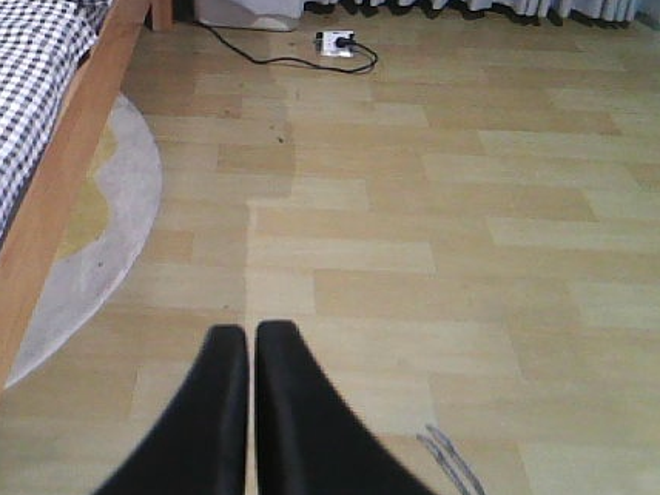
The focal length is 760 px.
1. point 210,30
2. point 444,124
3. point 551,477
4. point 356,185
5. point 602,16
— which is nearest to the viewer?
point 551,477

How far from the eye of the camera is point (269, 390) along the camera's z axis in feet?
0.36

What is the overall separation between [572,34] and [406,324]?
5.445ft

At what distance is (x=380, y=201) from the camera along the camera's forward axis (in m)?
1.62

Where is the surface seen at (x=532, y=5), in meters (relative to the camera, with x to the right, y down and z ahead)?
(0.671, -0.807, 2.574)

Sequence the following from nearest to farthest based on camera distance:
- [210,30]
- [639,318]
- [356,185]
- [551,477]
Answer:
[551,477] < [639,318] < [356,185] < [210,30]

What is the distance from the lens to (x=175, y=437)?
6.6cm

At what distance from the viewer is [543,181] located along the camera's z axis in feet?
5.70

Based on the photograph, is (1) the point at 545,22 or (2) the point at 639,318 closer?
(2) the point at 639,318

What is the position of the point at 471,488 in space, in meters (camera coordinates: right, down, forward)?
(0.190, 0.327, 1.110)

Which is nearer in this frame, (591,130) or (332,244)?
(332,244)

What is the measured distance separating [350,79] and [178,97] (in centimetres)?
55.8

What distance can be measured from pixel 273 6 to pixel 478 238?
3.893 feet

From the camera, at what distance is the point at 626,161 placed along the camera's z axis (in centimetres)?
184.2

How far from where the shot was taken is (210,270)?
1401 mm

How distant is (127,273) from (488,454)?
673mm

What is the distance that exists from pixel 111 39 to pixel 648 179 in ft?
3.97

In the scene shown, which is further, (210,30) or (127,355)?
(210,30)

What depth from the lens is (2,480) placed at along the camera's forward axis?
1028 mm

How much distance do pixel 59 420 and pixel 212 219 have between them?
0.54 m

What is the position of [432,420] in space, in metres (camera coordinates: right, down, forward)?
(0.150, 0.256, 1.191)

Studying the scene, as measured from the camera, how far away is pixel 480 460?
1.15 meters

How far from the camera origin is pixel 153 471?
0.218 feet
